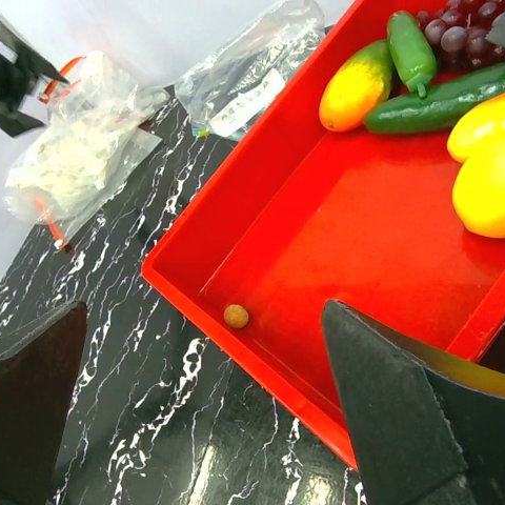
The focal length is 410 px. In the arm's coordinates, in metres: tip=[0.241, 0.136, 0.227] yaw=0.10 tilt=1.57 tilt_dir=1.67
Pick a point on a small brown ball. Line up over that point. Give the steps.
Small brown ball: pixel (236, 316)
Spot straight below the gripper: (379, 448)
Error right in the image ≈ -0.094 m
Error up in the image ≈ 0.128 m
Image right, in the arm's axes = (cos(yaw), sin(yaw)) = (cos(0.10), sin(0.10)) = (0.995, 0.100)
Image up, in the arm's axes = (-sin(yaw), cos(yaw)) = (-0.100, 0.995)
Move = error right × image right + error up × image up = -0.094 × (0.995, 0.100) + 0.128 × (-0.100, 0.995) = (-0.106, 0.118) m
New position = tip + move = (0.241, 0.136) + (-0.106, 0.118) = (0.135, 0.254) m
Length of the move = √((-0.106)² + 0.118²) = 0.159 m
Lined up before moving (within 0.02 m)? 0.159 ≥ 0.02, so no
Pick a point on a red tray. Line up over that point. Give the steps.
Red tray: pixel (312, 215)
Spot straight below the gripper: (379, 448)
Error right in the image ≈ -0.005 m
Error up in the image ≈ 0.226 m
Image right, in the arm's axes = (cos(yaw), sin(yaw)) = (cos(0.10), sin(0.10)) = (0.995, 0.100)
Image up, in the arm's axes = (-sin(yaw), cos(yaw)) = (-0.100, 0.995)
Move = error right × image right + error up × image up = -0.005 × (0.995, 0.100) + 0.226 × (-0.100, 0.995) = (-0.028, 0.224) m
New position = tip + move = (0.241, 0.136) + (-0.028, 0.224) = (0.213, 0.360) m
Length of the move = √((-0.028)² + 0.224²) = 0.226 m
Lined up before moving (within 0.02 m)? 0.226 ≥ 0.02, so no
